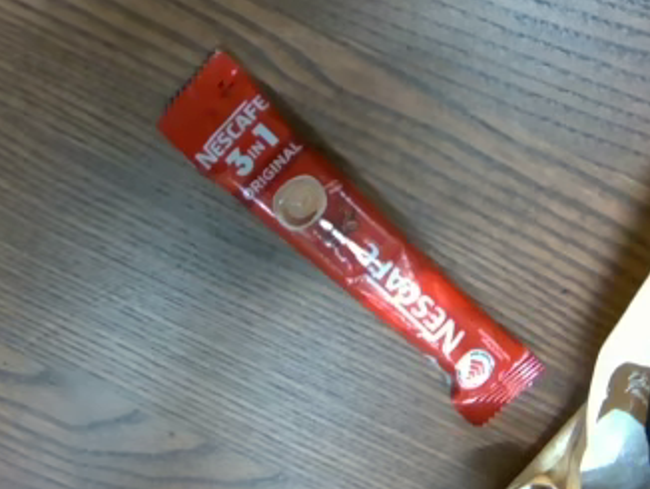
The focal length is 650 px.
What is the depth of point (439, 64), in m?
0.206
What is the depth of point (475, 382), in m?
0.223
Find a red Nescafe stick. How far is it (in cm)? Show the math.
Pixel: (351, 260)
Edge pixels: (186, 84), (509, 404)
Apparent span = sqrt((509 - 186)**2 + (404 - 84)**2) = 455 px
Real span ~ 15.7 cm
Distance from the camera = focal length * real span / apparent span = 650 * 15.7 / 455 = 22.4 cm
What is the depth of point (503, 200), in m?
0.216
